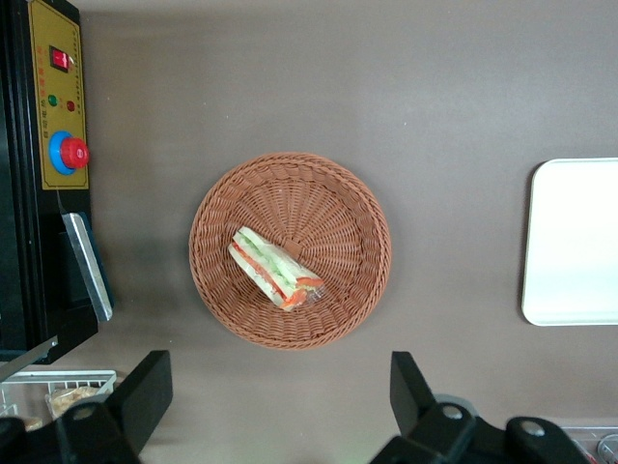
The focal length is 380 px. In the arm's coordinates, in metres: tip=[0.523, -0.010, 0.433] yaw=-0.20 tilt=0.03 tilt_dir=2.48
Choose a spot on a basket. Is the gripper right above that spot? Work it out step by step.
Basket: at (290, 184)
Where the gripper would land: (309, 230)
Offset right in the image ≈ -0.029 m
Offset up in the image ≈ 0.070 m
Image right, in the arm's axes = (cos(yaw), sin(yaw)) = (cos(-0.20), sin(-0.20)) = (0.980, -0.199)
Image up, in the arm's axes = (-sin(yaw), cos(yaw)) = (0.199, 0.980)
Move = offset right × image right + offset up × image up = -0.029 × (0.980, -0.199) + 0.070 × (0.199, 0.980) = (-0.014, 0.074) m
New position = tip + move = (0.523, -0.010) + (-0.014, 0.074) = (0.509, 0.064) m
Length of the move = √((-0.014)² + 0.074²) = 0.075 m
Lined up (within 0.02 m)? 0.075 ≥ 0.02, so no
